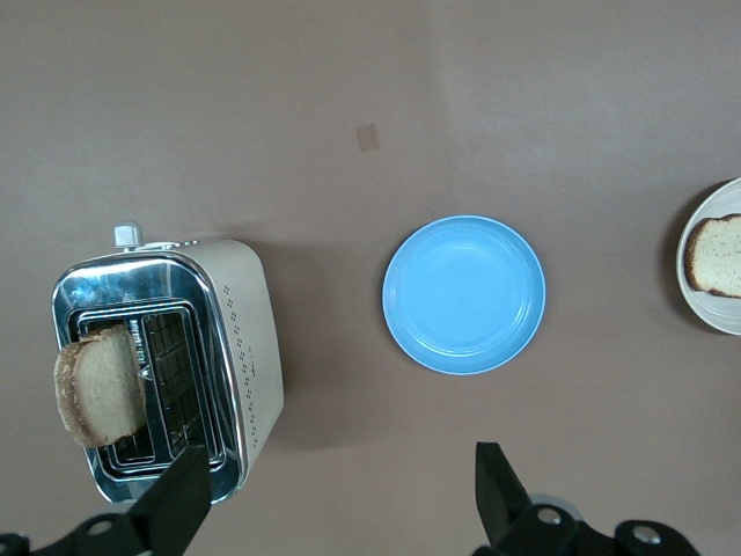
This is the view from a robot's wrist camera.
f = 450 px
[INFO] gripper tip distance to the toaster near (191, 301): 275mm
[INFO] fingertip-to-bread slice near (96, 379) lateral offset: left: 226mm
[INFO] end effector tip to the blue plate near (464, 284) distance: 419mm
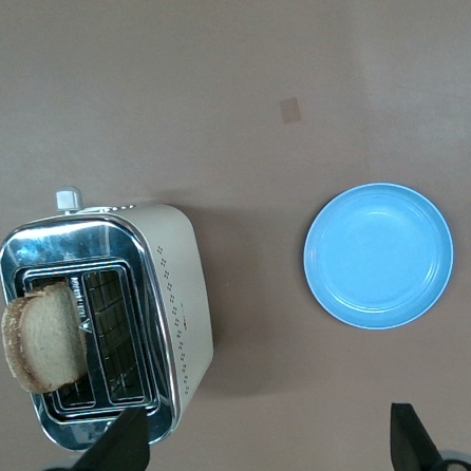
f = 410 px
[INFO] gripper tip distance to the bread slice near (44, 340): 313mm
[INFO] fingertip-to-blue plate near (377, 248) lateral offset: right: 118mm
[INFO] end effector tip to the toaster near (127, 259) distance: 275mm
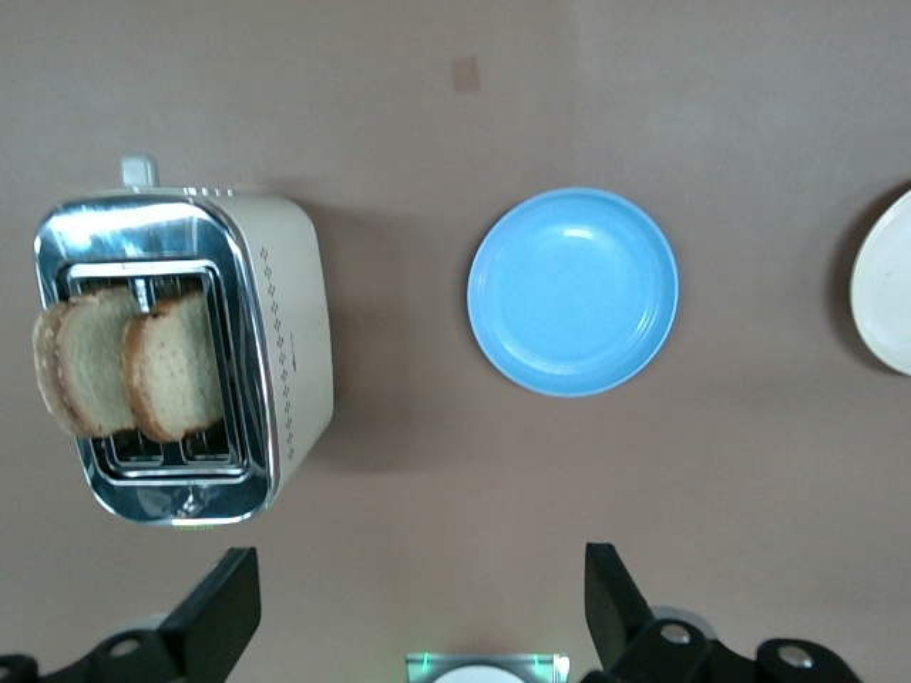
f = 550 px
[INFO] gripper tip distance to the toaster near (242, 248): 281mm
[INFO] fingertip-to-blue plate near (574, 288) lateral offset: right: 121mm
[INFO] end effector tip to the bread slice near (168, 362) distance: 285mm
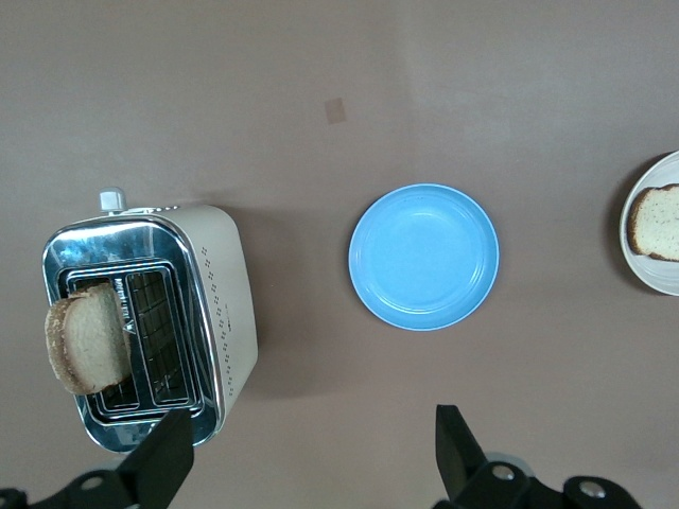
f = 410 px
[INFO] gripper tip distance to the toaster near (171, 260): 276mm
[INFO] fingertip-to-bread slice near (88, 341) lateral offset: left: 226mm
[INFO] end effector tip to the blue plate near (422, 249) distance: 418mm
